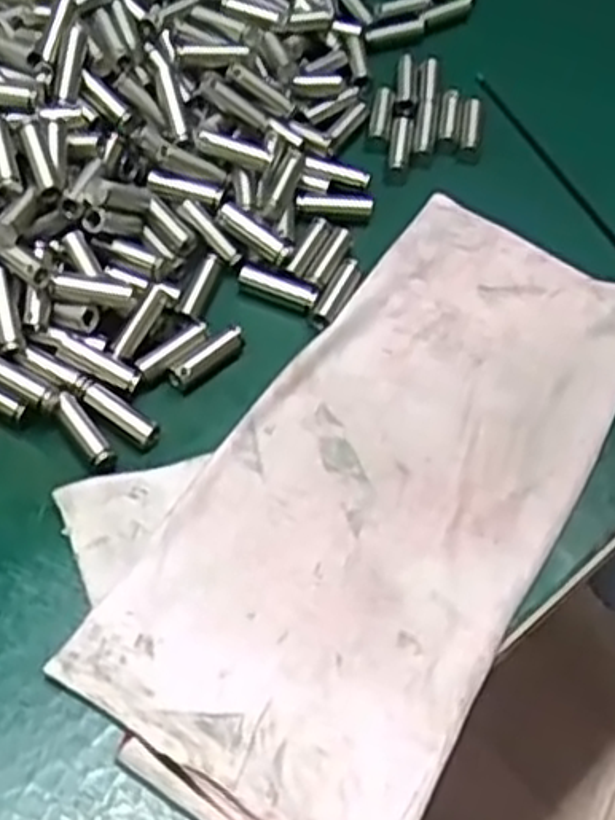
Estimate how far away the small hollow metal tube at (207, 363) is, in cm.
29.7
